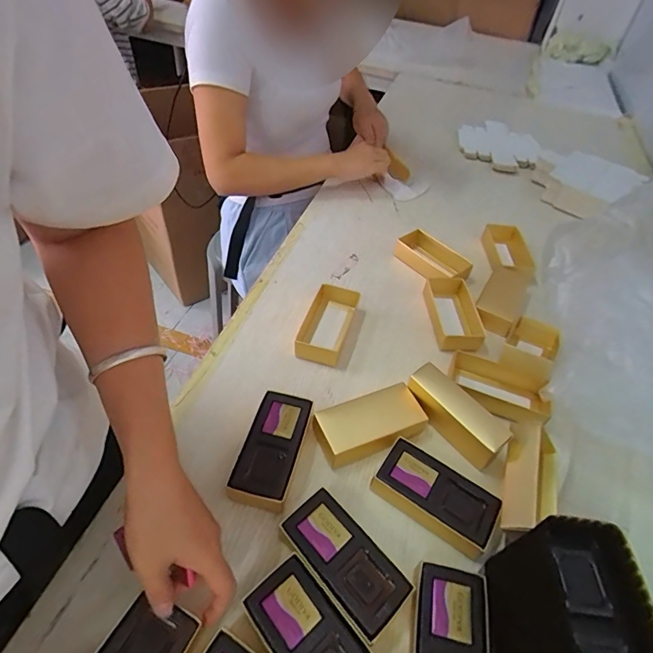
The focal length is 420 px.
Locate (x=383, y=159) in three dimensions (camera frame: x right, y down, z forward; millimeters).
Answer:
(108, -319, 800)

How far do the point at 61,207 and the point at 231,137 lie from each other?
583 mm

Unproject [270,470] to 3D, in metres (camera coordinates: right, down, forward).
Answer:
(-0.054, 0.138, 0.404)

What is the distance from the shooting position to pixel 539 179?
0.865 metres

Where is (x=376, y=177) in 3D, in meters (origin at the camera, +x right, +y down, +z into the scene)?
(0.104, -0.309, 0.868)

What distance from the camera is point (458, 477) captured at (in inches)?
16.20

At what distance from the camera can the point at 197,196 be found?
3.338 feet

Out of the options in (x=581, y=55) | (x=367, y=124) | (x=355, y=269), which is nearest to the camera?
(x=355, y=269)

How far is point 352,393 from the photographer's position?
50.3 cm

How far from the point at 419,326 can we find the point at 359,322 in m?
0.085

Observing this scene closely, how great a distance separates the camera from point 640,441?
0.414m

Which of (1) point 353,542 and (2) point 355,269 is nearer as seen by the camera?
(1) point 353,542

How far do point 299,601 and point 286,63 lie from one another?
3.100ft

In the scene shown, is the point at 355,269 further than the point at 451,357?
Yes

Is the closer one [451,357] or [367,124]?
[451,357]

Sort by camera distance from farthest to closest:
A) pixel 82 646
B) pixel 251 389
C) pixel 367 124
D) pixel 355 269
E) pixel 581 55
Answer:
pixel 581 55
pixel 367 124
pixel 355 269
pixel 251 389
pixel 82 646

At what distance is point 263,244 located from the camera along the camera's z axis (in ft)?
3.082

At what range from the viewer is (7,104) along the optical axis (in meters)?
0.175

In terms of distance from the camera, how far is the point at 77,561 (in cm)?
36.8

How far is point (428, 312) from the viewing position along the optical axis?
2.001ft

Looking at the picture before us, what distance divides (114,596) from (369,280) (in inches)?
19.36

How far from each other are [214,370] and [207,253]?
2.169 ft

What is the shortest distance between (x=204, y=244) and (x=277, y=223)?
268 millimetres
